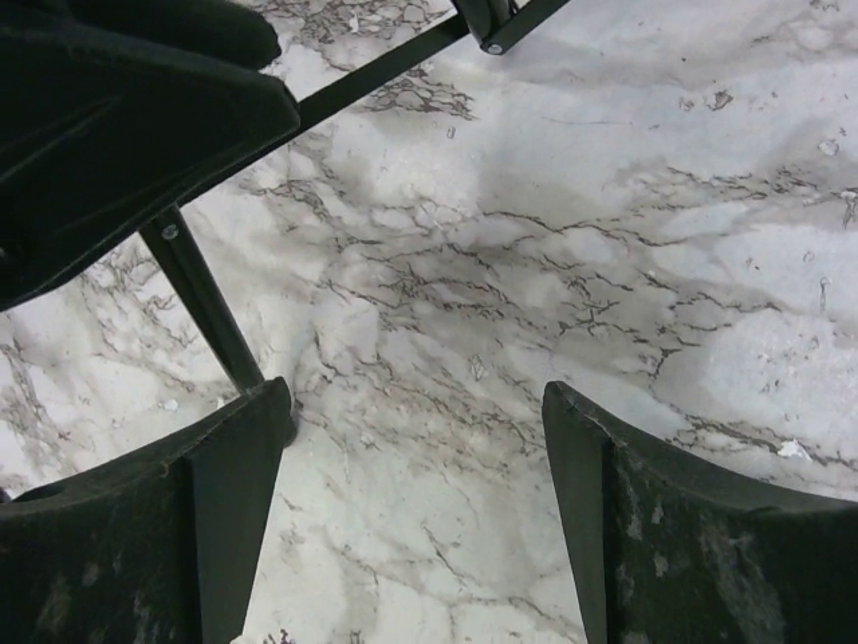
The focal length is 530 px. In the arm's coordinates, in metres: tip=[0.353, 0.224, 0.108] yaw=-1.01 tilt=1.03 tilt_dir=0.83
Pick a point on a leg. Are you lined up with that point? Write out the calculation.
Leg: pixel (168, 238)
Where the gripper would land if lowered straight down: (508, 387)
Offset right in the picture ≈ -0.064 m
Offset up in the picture ≈ 0.046 m
Picture right, in the arm's axes = (cos(yaw), sin(yaw)) = (cos(-1.01), sin(-1.01)) = (0.532, -0.847)
Picture up, in the arm's axes = (-sin(yaw), cos(yaw)) = (0.847, 0.532)
Move = offset right × picture right + offset up × picture up = -0.064 × (0.532, -0.847) + 0.046 × (0.847, 0.532) = (0.005, 0.079) m
New position = tip + move = (0.353, 0.224) + (0.005, 0.079) = (0.358, 0.303) m
Distance to move = √(0.005² + 0.079²) = 0.079 m
Lined up (within 0.02 m)? 0.079 ≥ 0.02, so no
